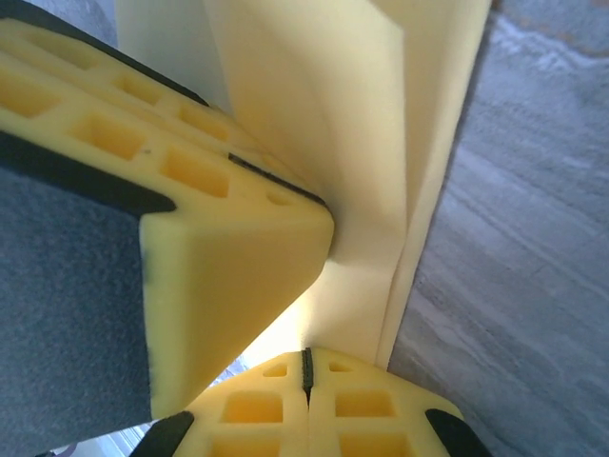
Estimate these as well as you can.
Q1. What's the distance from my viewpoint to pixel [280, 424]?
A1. 5.9 cm

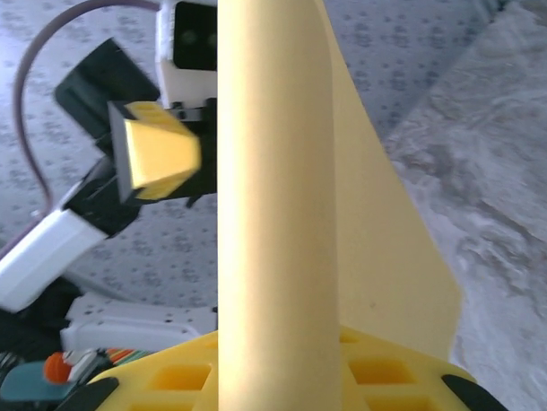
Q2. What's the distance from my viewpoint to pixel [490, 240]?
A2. 43.1 cm

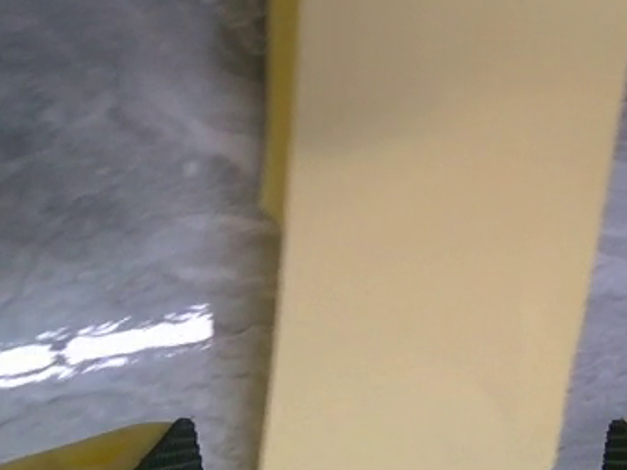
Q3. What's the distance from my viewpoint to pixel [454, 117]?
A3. 15.3 cm

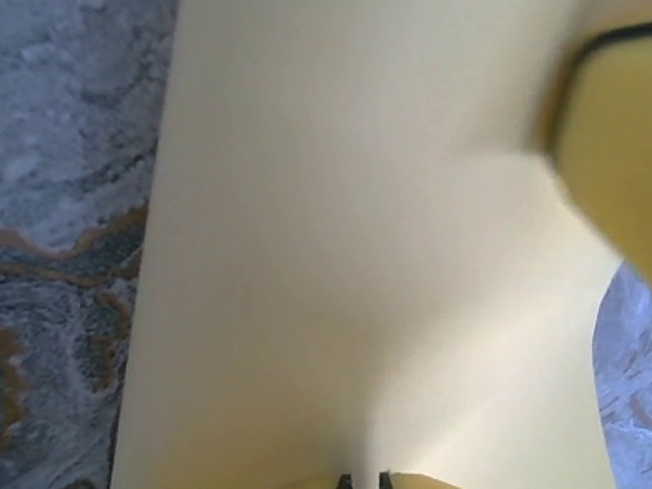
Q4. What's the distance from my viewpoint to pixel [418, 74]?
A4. 8.2 cm

